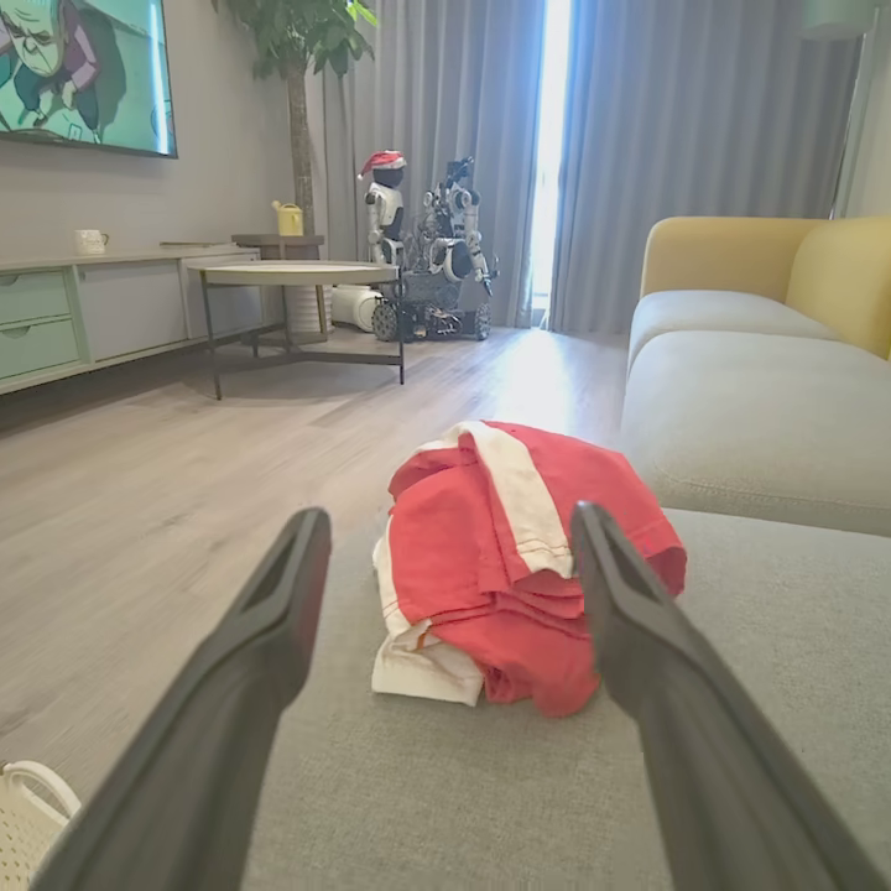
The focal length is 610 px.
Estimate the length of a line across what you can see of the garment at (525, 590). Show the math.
Physical span ≈ 15.8 cm
Edge pixels: (510, 701), (548, 432)
Apparent span = √((548 − 510)² + (701 − 432)²) = 272 px
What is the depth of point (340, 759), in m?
0.293
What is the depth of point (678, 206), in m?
3.453
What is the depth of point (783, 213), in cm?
330.2
